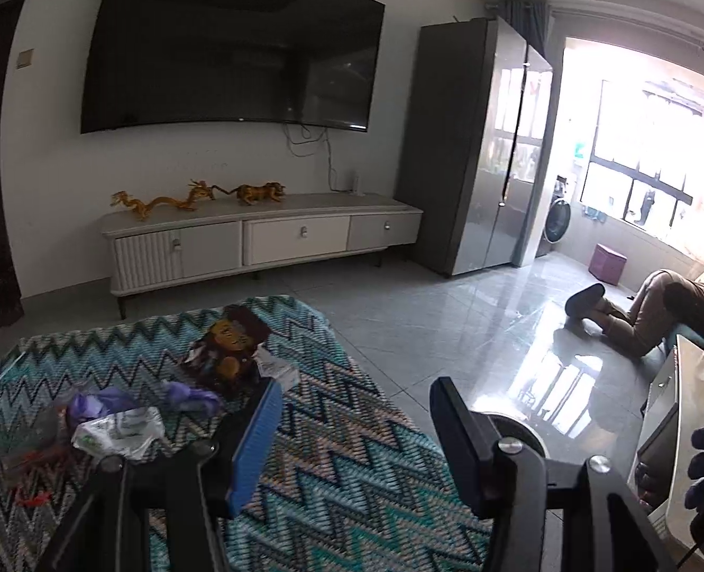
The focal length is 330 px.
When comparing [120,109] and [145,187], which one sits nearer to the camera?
[120,109]

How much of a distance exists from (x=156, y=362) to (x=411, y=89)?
2.24 metres

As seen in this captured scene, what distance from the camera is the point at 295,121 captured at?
1.54 metres

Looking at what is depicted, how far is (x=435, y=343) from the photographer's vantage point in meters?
1.39

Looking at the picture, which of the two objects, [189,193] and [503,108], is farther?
[503,108]

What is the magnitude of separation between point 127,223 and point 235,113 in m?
0.72

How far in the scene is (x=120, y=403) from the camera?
298 millimetres

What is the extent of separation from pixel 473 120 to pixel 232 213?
56.24 inches

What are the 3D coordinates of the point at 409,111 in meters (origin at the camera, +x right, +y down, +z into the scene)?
(0.393, -1.210, 1.997)

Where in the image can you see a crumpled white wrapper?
(118, 431)

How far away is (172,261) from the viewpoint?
1.24m

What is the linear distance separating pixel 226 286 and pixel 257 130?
814 mm

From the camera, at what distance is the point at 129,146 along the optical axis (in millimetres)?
1105

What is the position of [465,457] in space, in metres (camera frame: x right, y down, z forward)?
(0.030, 0.046, 0.075)

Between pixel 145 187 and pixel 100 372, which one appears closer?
pixel 100 372

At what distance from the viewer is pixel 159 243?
1.17m

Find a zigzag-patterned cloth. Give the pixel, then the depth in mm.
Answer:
(340, 476), 300 mm

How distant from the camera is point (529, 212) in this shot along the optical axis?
7.761 ft

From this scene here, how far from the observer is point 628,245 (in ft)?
8.80
